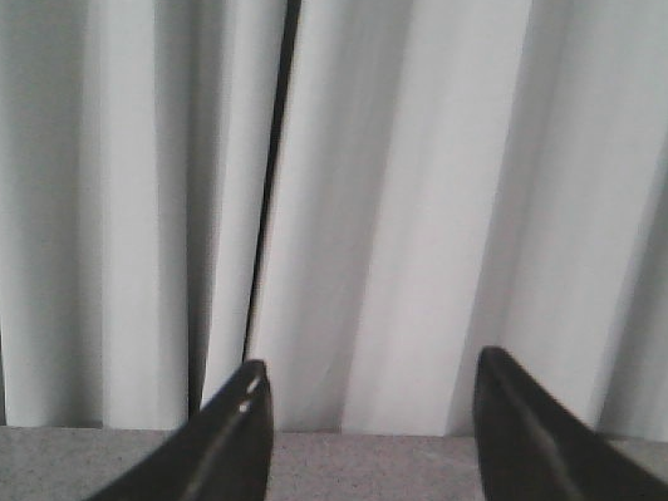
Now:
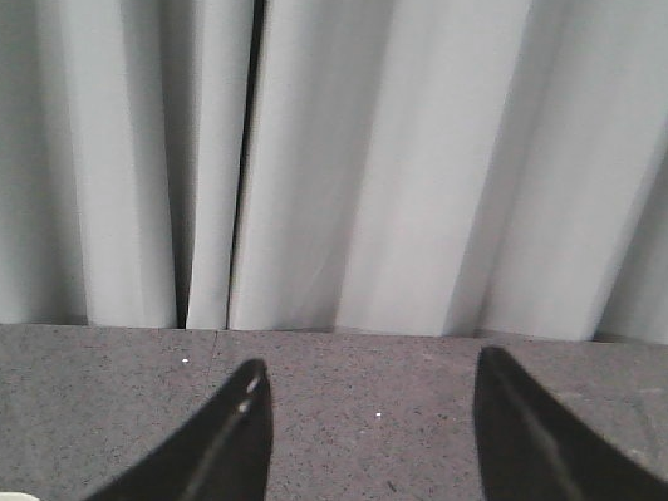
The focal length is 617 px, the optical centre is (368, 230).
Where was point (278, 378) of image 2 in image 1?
[284, 478]
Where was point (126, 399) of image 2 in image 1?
hidden
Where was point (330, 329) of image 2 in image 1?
[336, 430]
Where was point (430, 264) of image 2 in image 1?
[430, 362]
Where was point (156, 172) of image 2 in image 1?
[177, 279]
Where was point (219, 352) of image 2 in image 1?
hidden
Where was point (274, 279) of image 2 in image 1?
[282, 379]
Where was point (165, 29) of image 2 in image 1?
[191, 154]
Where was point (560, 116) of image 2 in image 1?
[542, 222]
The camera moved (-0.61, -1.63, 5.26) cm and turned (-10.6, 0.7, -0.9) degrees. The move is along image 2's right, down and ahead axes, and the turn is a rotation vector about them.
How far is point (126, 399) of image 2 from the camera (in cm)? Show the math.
Same point in image 1: hidden, so can't triangulate
Estimated depth: about 56.1 cm
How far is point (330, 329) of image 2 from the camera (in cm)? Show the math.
Same point in image 1: (336, 430)
Lens distortion: small
Without the rotation = (336, 430) rotated by (10.6, -0.7, 0.9) degrees = (328, 309)
Disparity in y = 309 - 329 = -20 px
Pixels from centre = 309 - 230 = 79 px
Depth = (focal length * move down - pixels from centre * move ahead) / disparity = (617 * (-1.63) - 79 * 5.26) / (-20) = (-1005.71 - 415.54) / (-20) = -1421.25 / (-20) = 71.1 cm
